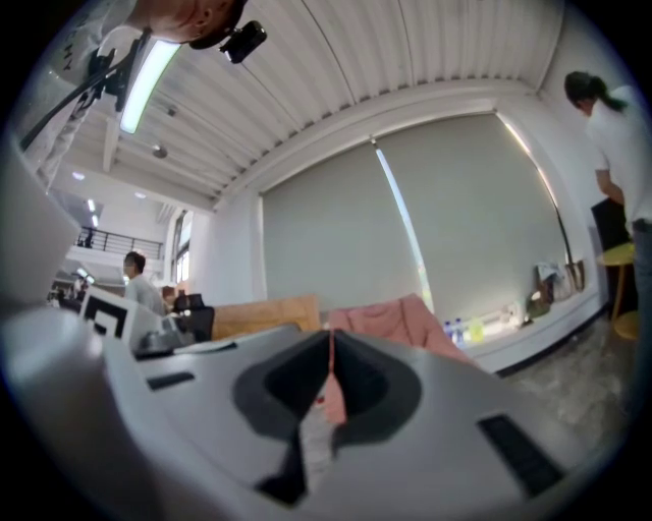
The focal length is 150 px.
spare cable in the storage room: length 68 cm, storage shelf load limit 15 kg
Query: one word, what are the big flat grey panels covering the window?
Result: Blinds
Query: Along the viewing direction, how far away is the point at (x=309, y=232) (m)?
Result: 1.61m.
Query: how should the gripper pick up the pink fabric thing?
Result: Pinch a loose fold gently and lift slowly so it doesn't snag or slip.
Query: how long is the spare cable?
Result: The spare cable is 68 cm long.
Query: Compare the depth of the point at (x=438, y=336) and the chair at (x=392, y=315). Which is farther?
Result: The chair at (x=392, y=315).
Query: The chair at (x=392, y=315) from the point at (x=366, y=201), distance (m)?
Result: 1.02m.
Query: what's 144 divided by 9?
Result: It's 16.
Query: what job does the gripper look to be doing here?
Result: It seems to be handling some soft pink cloth-like material, though the exact goal isn't clear.
